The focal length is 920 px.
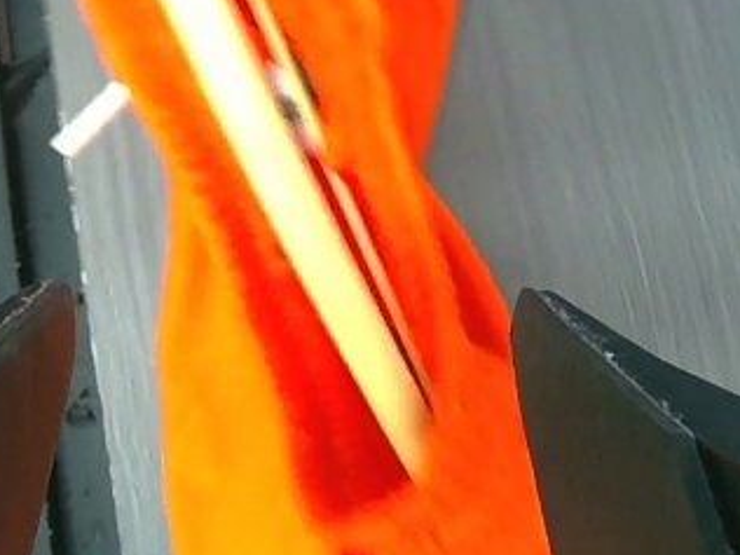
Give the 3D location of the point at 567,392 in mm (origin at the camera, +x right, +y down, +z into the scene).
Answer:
(26, 15, 124)

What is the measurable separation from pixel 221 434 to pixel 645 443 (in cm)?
32.7

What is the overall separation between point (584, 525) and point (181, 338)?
0.319 metres

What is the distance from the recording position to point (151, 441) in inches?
18.38

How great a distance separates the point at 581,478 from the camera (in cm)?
11.8

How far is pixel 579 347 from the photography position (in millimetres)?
118

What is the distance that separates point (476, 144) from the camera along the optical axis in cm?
47.4

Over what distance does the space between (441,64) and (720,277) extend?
176mm

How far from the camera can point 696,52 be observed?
1.567 feet

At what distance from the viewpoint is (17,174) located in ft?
1.578

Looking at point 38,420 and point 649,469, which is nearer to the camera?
point 649,469

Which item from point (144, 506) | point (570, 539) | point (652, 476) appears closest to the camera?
point (652, 476)

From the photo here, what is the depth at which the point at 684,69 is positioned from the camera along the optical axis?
477mm

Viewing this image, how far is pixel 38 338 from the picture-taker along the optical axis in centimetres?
12.9

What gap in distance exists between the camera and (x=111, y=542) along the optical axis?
476 mm

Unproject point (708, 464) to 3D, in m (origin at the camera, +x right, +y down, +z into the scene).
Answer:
(0.030, 0.016, 0.084)

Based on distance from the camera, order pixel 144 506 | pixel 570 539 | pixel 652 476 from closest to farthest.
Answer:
pixel 652 476 → pixel 570 539 → pixel 144 506

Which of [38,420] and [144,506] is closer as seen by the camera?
[38,420]

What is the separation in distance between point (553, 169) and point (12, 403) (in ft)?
1.278

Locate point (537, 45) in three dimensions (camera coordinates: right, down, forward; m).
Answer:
(0.087, -0.121, 0.476)

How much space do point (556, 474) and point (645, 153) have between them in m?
0.375

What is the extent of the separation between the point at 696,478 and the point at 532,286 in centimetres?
39.1
